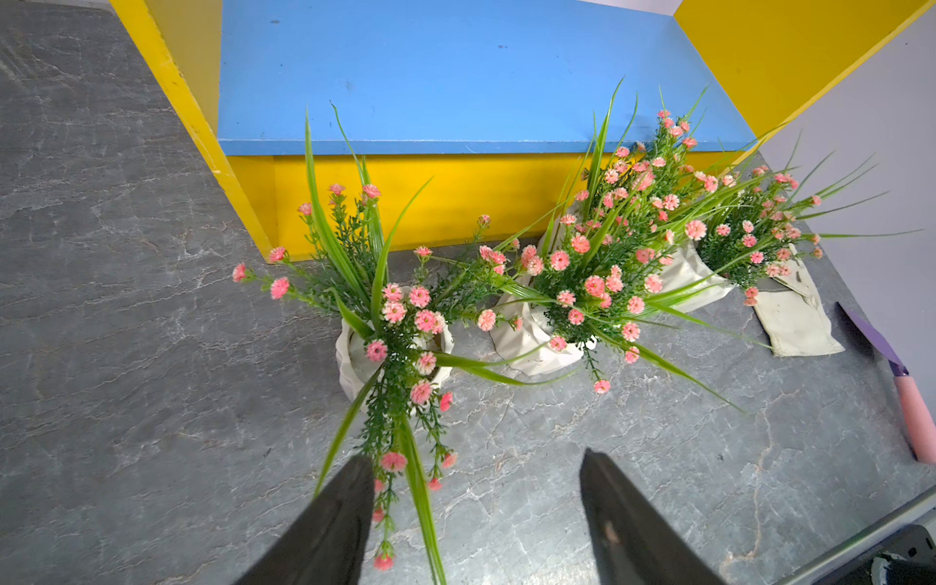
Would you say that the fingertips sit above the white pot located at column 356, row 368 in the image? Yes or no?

no

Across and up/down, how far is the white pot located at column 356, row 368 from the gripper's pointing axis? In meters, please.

0.079 left and 0.059 down

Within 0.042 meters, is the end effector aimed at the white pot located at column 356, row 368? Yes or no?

no

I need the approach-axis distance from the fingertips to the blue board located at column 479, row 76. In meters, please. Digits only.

0.261

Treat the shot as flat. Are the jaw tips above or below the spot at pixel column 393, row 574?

above

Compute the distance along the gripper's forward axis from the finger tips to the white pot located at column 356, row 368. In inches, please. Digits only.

4.5

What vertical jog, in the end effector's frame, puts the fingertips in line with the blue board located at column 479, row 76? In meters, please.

0.112 up

